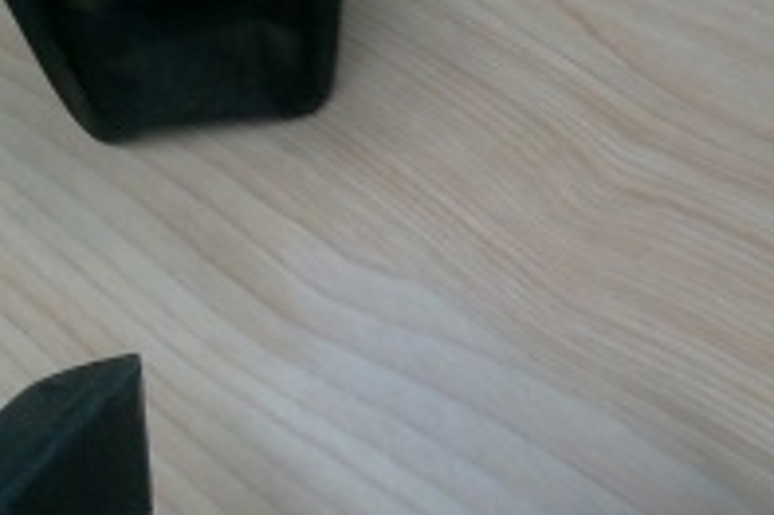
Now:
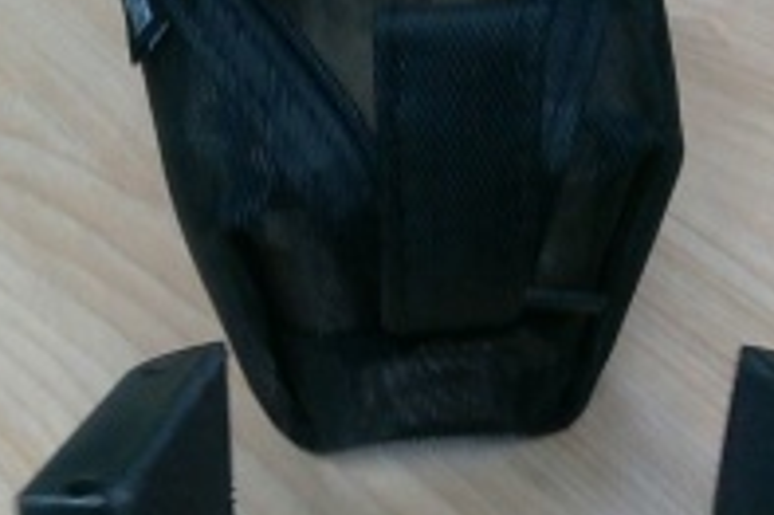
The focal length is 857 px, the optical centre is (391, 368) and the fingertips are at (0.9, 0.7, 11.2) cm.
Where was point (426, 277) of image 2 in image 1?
out of view
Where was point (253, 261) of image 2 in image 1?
out of view
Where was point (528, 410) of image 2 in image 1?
[274, 89]
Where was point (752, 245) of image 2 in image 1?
out of view
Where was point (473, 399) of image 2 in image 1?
[225, 76]
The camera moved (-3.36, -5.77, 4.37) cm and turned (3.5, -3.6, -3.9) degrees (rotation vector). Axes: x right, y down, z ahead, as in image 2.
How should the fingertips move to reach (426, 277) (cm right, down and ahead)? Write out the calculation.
Match in image 1: out of view, so can't triangulate
Depth by eye ~ 10.8 cm
Right of the camera = (x - centre x) * depth / focal length = (426 - 391) * 10.8 / 857 = 0.4 cm
Down from the camera = (y - centre y) * depth / focal length = (277 - 368) * 10.8 / 857 = -1.1 cm
Offset = (right, down, depth) - fingertips = (0.4, -1.1, 10.8) - (0.9, 0.7, 11.2) = (-0.5, -1.8, -0.4) cm
If I closed now, would that point be between the fingertips? no
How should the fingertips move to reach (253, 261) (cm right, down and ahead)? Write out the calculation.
Match in image 1: out of view, so can't triangulate
Depth by eye ~ 11.4 cm
Right of the camera = (x - centre x) * depth / focal length = (253 - 391) * 11.4 / 857 = -1.8 cm
Down from the camera = (y - centre y) * depth / focal length = (261 - 368) * 11.4 / 857 = -1.4 cm
Offset = (right, down, depth) - fingertips = (-1.8, -1.4, 11.4) - (0.9, 0.7, 11.2) = (-2.7, -2.1, 0.2) cm
If I closed now, would that point be between the fingertips? no
